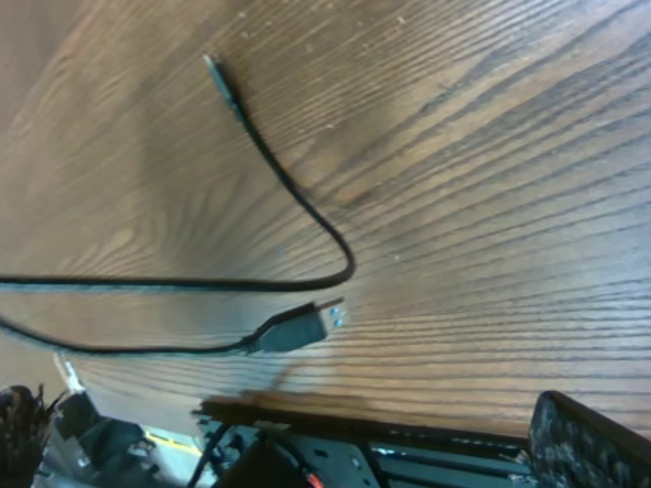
What depth would a depth sensor at the camera report for the spot at (x=435, y=143)? Answer in m. Just the number.
=> 0.240
Figure out the depth difference between the spot at (x=198, y=28) and the closer spot at (x=592, y=248)
Answer in m. Just the number.
=> 0.075
depth of the spot at (x=219, y=260)
Answer in m. Just the number.
=> 0.394
Please tell me the depth of the spot at (x=70, y=380) as seen from the camera. Answer in m. Just the number.
=> 0.828
What's the range from the camera to the spot at (x=580, y=356)? Answer in m. Just the number.
=> 0.247
